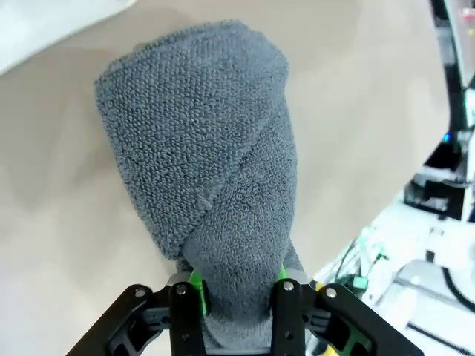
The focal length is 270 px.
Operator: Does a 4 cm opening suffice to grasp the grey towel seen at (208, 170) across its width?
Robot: no
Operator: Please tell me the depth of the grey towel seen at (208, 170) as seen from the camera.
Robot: About 4.0 in.
